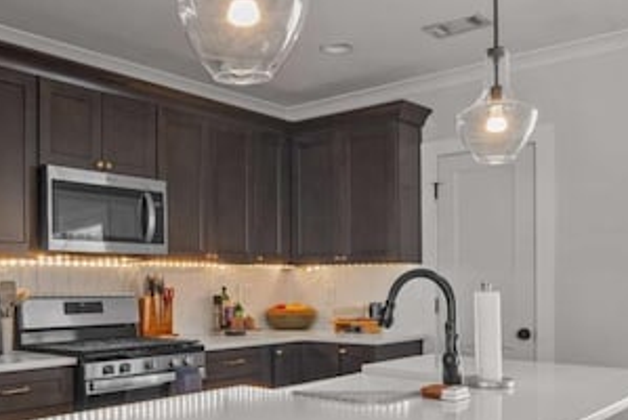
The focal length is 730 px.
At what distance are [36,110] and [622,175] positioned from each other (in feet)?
10.2

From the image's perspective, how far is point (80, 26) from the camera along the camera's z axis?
146 inches

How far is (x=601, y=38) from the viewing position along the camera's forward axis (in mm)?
4297

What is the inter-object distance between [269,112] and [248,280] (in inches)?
49.0

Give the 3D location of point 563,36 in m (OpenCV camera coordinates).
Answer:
(1.32, -0.92, 4.27)

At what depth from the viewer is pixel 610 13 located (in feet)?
12.9

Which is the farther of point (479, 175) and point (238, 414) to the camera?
point (479, 175)

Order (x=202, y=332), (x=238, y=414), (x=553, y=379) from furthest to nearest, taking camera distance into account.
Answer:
(x=202, y=332)
(x=553, y=379)
(x=238, y=414)

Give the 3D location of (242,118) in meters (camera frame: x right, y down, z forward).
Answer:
(-0.48, -0.59, 4.83)

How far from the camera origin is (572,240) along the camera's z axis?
14.2 feet

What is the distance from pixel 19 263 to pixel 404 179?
244 cm

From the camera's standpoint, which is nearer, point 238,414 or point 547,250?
point 238,414

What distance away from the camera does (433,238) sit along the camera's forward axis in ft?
15.8

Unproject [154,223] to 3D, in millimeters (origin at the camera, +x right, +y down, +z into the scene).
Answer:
(-909, 79, 4051)

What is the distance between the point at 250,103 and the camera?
5.29 m

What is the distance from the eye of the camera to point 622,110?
13.9 ft

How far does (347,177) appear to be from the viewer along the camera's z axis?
497 cm

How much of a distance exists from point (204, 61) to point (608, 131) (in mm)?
3130

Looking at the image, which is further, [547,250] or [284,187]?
[284,187]

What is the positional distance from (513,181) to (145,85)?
7.30ft

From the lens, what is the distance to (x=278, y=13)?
164 centimetres

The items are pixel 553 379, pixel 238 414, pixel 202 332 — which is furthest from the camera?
pixel 202 332

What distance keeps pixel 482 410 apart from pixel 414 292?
116 inches
